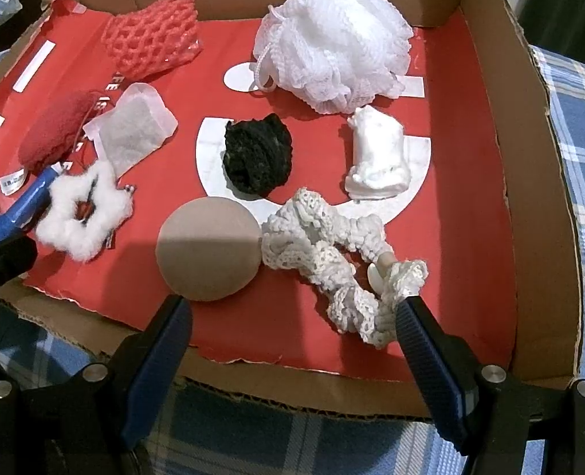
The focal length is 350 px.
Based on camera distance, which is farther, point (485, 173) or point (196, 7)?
point (196, 7)

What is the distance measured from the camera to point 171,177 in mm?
194

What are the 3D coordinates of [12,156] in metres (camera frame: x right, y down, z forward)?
(-0.215, -0.057, 0.203)

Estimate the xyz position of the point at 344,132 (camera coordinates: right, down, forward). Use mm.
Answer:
(30, -60, 195)

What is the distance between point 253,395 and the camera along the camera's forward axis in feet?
0.35

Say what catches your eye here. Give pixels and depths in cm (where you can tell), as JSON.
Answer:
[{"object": "lace scrunchie", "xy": [328, 257]}, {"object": "tan ball", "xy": [209, 248], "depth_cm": 16.6}]

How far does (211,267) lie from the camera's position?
16.2cm

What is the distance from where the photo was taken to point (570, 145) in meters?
0.18

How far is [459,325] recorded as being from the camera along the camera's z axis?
14.1cm

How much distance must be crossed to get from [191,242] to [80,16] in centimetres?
27.3

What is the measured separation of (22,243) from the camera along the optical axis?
12.9cm

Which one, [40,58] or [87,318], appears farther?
[40,58]

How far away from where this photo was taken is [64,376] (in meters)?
0.15

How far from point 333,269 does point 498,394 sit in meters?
0.08

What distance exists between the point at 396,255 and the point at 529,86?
9.8 centimetres

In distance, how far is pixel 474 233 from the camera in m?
0.15

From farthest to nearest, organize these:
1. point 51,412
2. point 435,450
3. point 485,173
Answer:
point 485,173
point 435,450
point 51,412

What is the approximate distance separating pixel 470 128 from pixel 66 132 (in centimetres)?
25.3
